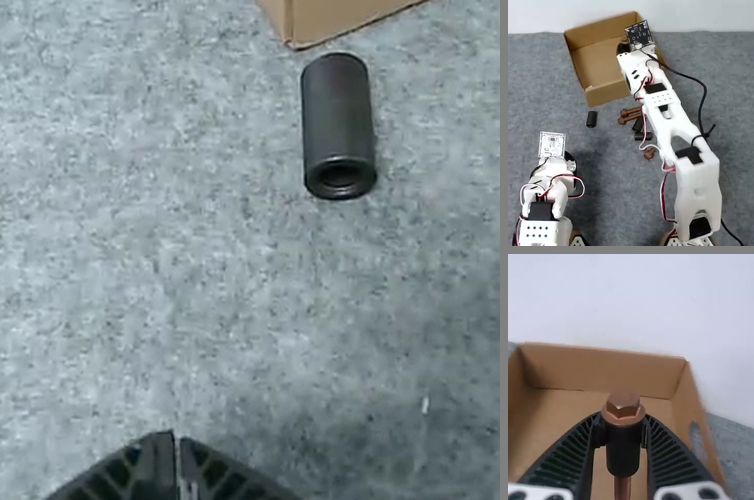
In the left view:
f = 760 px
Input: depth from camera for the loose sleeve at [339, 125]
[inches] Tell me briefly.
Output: The loose sleeve at [339, 125] is at a depth of 7.5 inches.
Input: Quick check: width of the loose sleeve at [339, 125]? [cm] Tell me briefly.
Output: The real-world width of the loose sleeve at [339, 125] is close to 1.8 centimeters.
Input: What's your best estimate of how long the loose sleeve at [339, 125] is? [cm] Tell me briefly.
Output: Along its longest axis, the loose sleeve at [339, 125] measures 3.8 centimeters.
